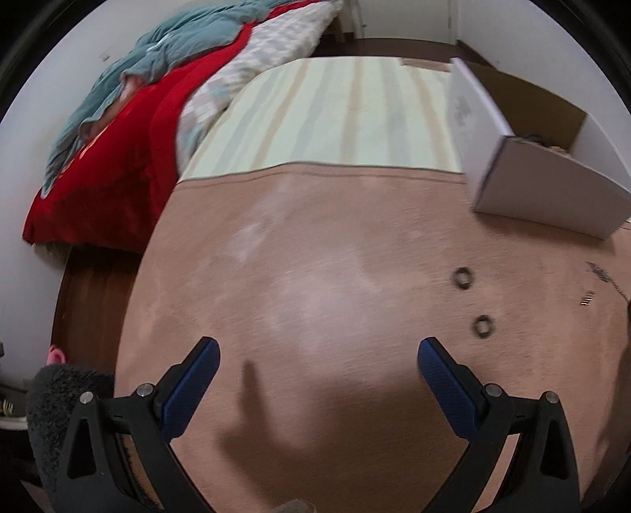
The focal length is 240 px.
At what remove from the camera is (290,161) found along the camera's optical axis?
19.5 centimetres

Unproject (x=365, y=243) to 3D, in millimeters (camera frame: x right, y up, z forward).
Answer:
(31, 16, 153)

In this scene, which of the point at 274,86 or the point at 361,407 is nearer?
the point at 361,407

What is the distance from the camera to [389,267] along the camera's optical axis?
0.14 meters

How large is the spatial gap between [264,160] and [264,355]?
166 millimetres

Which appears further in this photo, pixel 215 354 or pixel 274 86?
pixel 274 86

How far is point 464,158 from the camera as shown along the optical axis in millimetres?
152

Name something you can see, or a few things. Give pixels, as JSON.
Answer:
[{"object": "box", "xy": [552, 190]}]

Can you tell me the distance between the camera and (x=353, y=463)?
103 mm

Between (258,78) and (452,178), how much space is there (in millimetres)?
342

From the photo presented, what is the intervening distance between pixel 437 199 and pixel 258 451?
20.8 centimetres

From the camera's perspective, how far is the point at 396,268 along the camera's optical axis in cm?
14.2

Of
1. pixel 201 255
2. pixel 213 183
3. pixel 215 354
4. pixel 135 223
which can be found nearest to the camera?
pixel 215 354

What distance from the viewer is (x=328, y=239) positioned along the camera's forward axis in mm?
159

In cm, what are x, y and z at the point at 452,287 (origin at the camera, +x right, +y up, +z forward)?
(8.2, -1.1, 13.1)

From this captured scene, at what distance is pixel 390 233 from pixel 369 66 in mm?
287

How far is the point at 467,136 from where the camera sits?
0.14m

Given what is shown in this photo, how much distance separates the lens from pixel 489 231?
0.14 m
